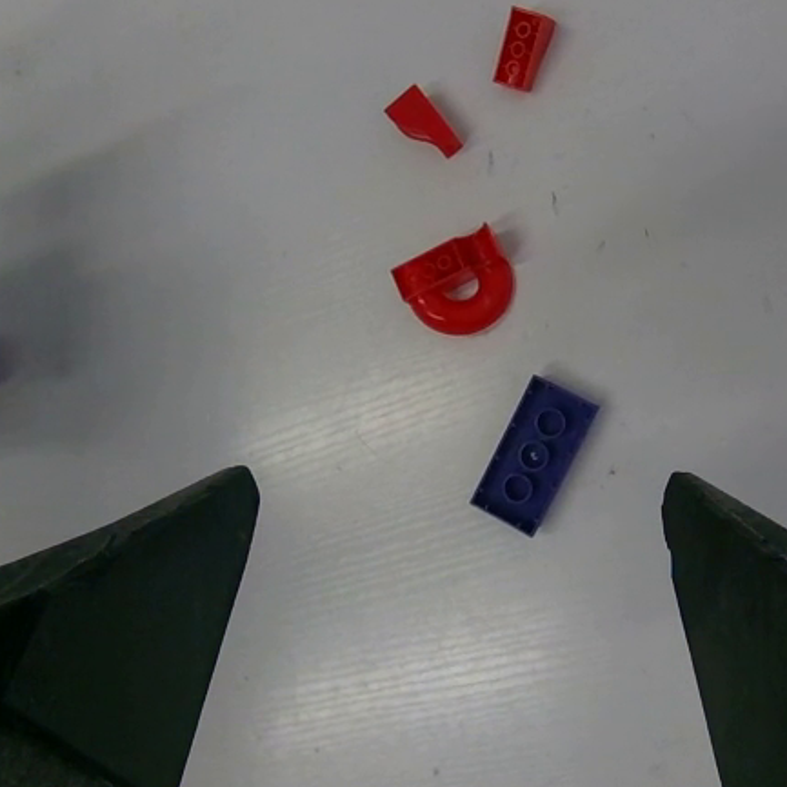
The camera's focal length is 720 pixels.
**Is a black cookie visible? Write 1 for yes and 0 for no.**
0

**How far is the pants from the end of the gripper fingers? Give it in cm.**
No pants in this image.

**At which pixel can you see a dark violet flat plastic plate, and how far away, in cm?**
<535, 451>, 31.5 cm

